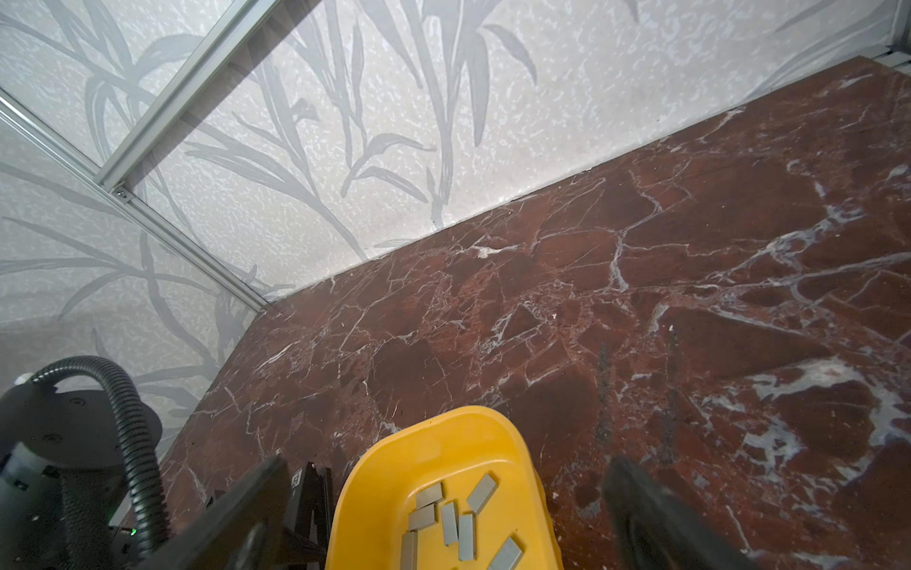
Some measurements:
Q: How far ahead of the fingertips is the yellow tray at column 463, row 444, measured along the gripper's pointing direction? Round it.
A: The yellow tray: 12 cm.
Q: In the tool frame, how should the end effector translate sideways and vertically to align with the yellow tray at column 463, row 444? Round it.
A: Shift 2 cm to the right and 14 cm down.
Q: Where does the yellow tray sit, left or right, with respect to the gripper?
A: The yellow tray? right.
